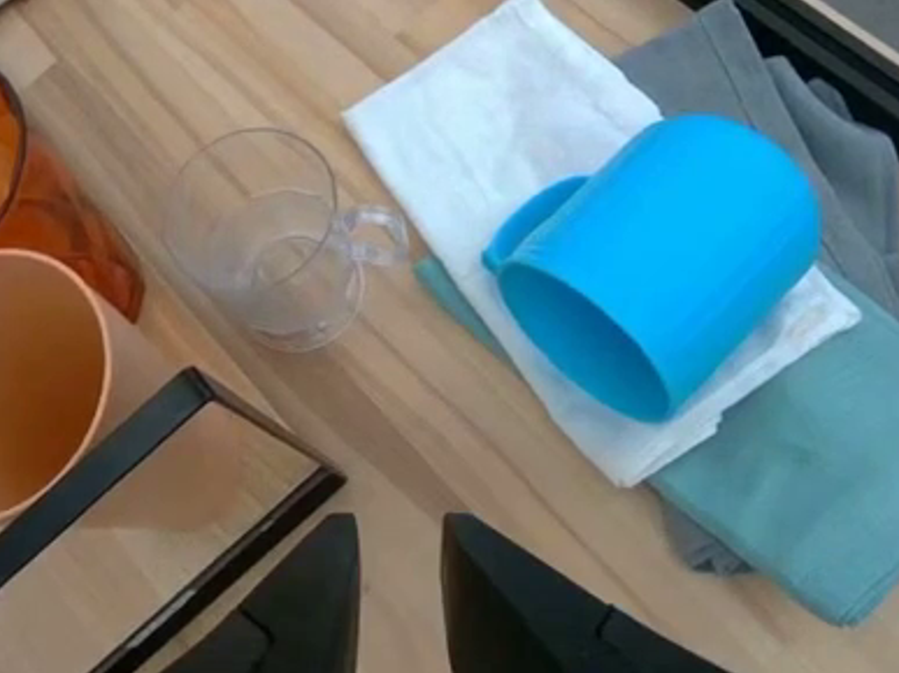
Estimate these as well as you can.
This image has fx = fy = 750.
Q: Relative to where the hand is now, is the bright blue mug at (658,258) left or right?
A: Right.
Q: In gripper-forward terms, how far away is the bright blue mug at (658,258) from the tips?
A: 15.4 centimeters.
